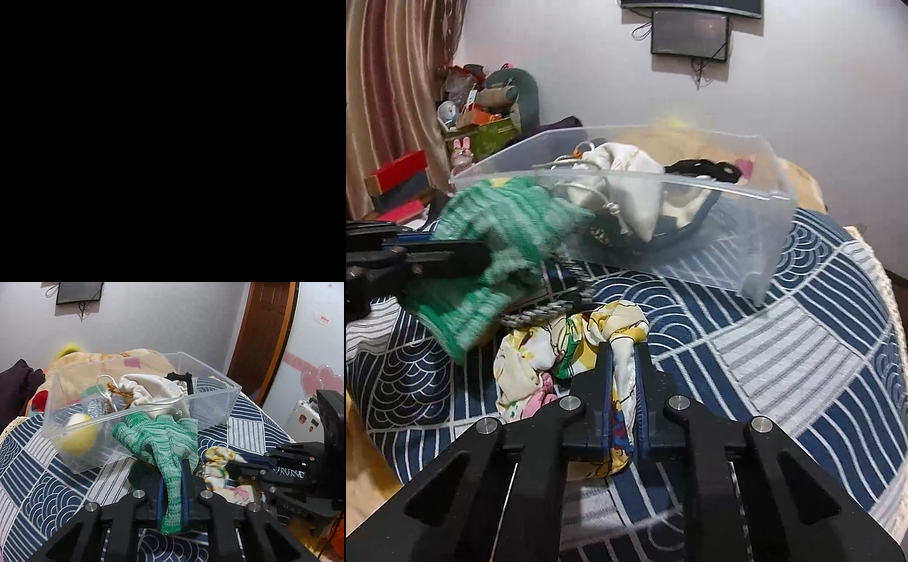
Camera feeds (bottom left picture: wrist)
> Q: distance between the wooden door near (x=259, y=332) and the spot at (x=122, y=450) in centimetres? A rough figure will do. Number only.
234
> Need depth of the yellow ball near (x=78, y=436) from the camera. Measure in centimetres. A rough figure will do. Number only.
13
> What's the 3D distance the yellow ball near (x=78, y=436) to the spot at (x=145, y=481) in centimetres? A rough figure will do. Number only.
8
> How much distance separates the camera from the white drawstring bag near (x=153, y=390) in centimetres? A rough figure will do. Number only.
20
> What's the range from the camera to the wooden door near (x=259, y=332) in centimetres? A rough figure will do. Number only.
165
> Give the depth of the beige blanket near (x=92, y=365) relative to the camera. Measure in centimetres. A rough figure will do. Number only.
23
